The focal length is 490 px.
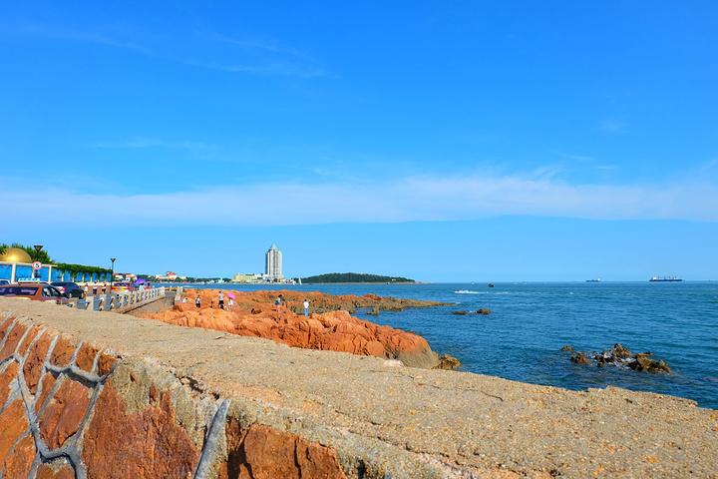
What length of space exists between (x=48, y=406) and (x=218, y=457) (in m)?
2.51

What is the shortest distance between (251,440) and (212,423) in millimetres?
391

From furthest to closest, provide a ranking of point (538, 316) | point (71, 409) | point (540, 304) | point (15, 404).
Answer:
point (540, 304) → point (538, 316) → point (15, 404) → point (71, 409)

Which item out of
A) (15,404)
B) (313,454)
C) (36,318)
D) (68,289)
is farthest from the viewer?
(68,289)

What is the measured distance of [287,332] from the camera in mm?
19219

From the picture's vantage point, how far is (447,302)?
7588 cm

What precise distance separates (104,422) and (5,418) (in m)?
2.18

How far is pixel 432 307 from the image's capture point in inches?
2562

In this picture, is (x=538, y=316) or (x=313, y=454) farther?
(x=538, y=316)

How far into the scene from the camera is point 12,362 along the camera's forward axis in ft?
18.4

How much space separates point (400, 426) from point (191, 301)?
111 ft

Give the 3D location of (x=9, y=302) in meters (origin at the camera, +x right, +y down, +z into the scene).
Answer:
(-7.52, 1.36, 10.49)

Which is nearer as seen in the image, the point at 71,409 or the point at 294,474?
the point at 294,474

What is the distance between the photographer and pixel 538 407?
9.99 feet

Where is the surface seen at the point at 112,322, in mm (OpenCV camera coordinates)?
(-3331, 1124, 6582)

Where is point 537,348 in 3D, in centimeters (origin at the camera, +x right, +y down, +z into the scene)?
(961, 589, 2633)

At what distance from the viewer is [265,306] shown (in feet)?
129

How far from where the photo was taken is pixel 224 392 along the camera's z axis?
2.98m

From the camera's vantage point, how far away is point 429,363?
791 inches

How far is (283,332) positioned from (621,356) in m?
15.7

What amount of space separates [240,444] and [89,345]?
2.45 meters

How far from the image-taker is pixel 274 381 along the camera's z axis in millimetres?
3418

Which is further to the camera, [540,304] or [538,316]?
[540,304]
